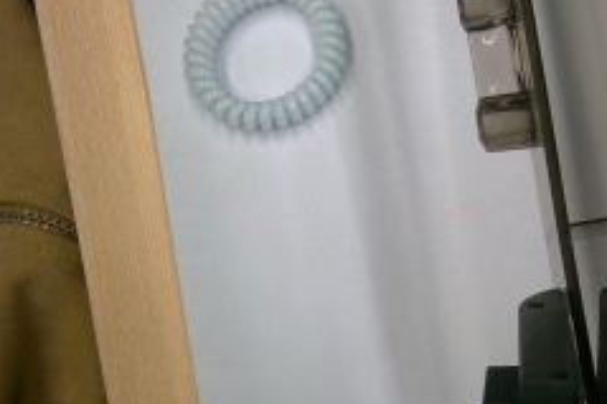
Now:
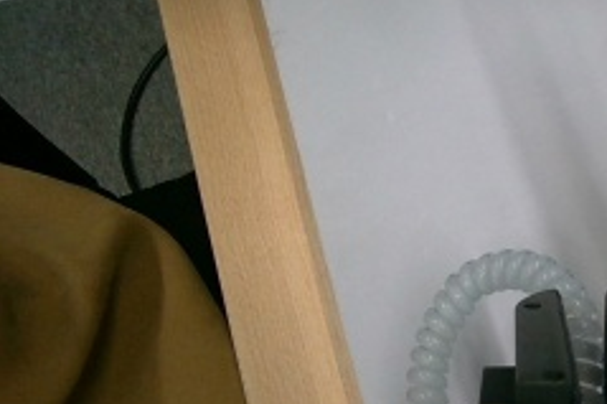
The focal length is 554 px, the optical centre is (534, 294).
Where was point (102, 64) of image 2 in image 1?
out of view
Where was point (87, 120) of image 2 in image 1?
out of view
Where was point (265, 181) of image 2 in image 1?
out of view
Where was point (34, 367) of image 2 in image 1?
out of view
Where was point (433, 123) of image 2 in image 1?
out of view
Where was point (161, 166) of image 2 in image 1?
out of view
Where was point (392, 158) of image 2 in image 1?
out of view
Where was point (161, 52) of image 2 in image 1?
out of view
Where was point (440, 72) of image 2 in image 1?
out of view
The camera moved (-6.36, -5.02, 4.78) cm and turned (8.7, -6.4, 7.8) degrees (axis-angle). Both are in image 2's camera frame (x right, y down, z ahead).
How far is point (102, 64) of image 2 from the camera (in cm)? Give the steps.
Same point in image 1: out of view, so can't triangulate
Depth by eye ≈ 97.4 cm
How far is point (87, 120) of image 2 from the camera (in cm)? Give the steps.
Same point in image 1: out of view, so can't triangulate
Depth by eye ≈ 95.4 cm
